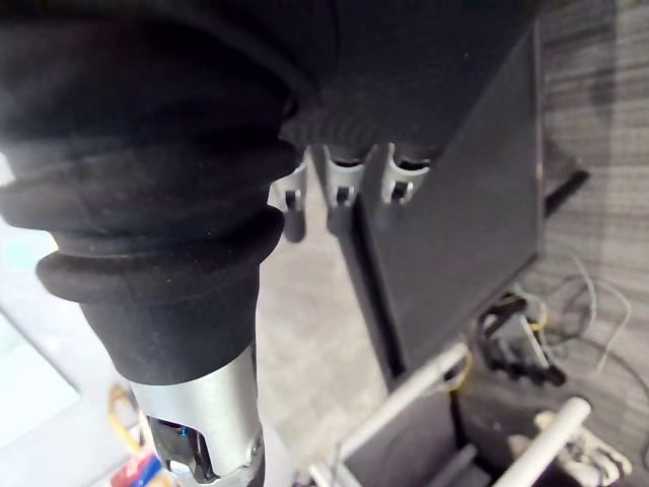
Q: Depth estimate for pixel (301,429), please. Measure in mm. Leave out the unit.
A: 950
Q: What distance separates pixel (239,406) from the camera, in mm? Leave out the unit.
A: 79
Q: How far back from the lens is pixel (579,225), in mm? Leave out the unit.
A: 648
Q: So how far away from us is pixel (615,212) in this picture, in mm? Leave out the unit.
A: 583
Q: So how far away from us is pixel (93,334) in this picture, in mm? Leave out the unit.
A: 596
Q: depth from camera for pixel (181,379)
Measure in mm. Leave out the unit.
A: 69
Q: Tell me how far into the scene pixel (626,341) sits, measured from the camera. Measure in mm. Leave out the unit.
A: 682
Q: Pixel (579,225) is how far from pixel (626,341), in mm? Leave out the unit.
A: 302
